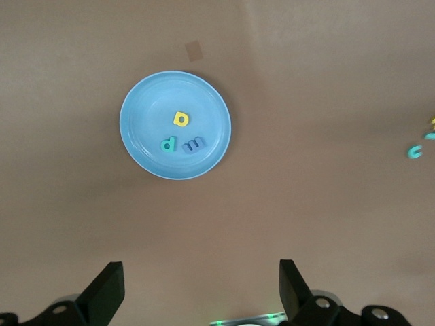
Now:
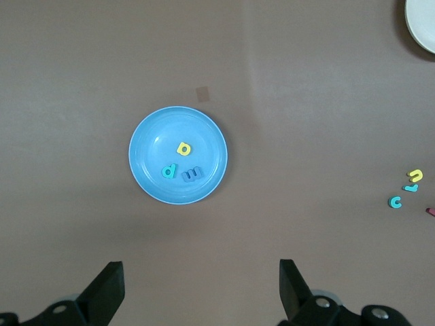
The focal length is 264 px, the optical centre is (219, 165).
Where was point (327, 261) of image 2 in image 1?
[340, 216]
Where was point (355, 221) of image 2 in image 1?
[371, 175]
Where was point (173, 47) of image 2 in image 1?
out of view
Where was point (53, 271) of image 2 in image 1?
[69, 252]
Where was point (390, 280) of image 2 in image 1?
[403, 227]
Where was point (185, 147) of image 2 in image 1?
[182, 117]
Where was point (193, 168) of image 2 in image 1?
[194, 139]
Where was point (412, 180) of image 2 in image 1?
[433, 127]
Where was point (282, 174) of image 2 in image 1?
[292, 135]
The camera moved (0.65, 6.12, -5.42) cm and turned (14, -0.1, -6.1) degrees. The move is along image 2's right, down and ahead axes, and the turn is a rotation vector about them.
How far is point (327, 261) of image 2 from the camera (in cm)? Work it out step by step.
In image 1: (340, 216)
Lens distortion: small
Corrected for the turn = (340, 216) rotated by (-14, 0.1, 6.1) degrees = (341, 302)
Disparity in y = 302 - 261 = 41 px
Pixels from centre = 302 - 165 = 137 px
Depth = (focal length * move down - pixels from centre * move ahead) / disparity = (264 * 6.12 - 137 * (-5.42)) / 41 = (1615.68 - (-742.54)) / 41 = 2358.22 / 41 = 57.5 cm
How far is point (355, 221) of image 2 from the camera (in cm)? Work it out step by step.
In image 1: (371, 175)
Lens distortion: small
Corrected for the turn = (371, 175) rotated by (-14, 0.1, 6.1) degrees = (373, 259)
Disparity in y = 259 - 221 = 38 px
Pixels from centre = 259 - 165 = 94 px
Depth = (focal length * move down - pixels from centre * move ahead) / disparity = (264 * 6.12 - 94 * (-5.42)) / 38 = (1615.68 - (-509.48)) / 38 = 2125.16 / 38 = 55.9 cm
